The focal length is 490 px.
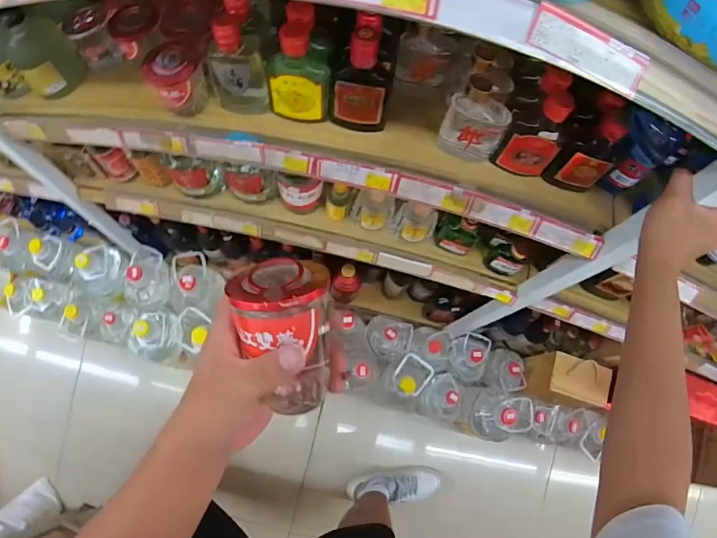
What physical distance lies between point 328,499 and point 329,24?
1.467m

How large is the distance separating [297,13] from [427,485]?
4.240ft

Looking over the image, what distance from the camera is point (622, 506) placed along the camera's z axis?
0.347m

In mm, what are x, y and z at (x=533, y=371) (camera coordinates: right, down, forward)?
(519, 273, 1325)

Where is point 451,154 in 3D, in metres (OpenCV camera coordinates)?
(0.117, -0.141, 0.579)

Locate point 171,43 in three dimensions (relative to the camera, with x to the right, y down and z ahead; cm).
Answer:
(-19.9, -27.1, 49.0)

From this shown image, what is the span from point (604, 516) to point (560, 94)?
0.403 metres

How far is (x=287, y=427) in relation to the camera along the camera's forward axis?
4.413 ft

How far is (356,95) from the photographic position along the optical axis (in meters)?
0.507

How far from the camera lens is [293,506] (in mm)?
1328

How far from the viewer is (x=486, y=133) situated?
51.7 centimetres

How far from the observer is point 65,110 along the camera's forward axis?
0.544m

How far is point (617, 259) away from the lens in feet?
1.930

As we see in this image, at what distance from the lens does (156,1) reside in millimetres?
509

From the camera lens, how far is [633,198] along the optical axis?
1.987 ft
